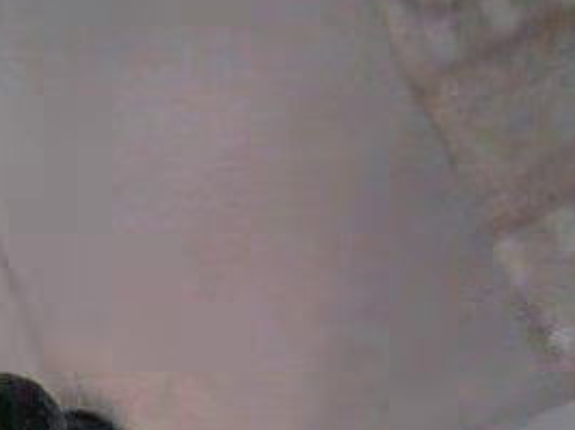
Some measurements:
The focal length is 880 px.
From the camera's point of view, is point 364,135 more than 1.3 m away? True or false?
false
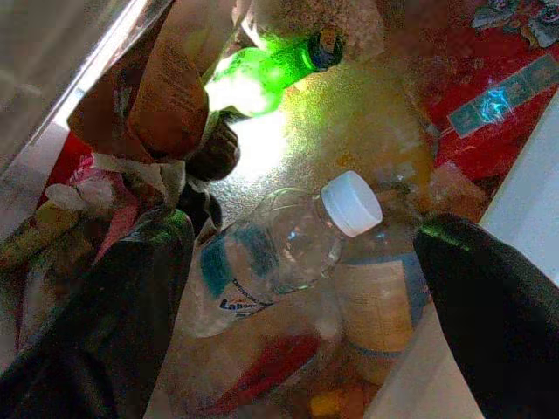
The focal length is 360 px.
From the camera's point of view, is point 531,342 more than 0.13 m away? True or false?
false
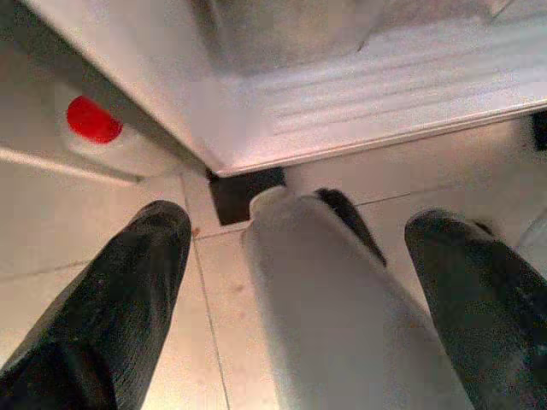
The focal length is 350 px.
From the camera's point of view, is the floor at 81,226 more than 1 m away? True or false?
false
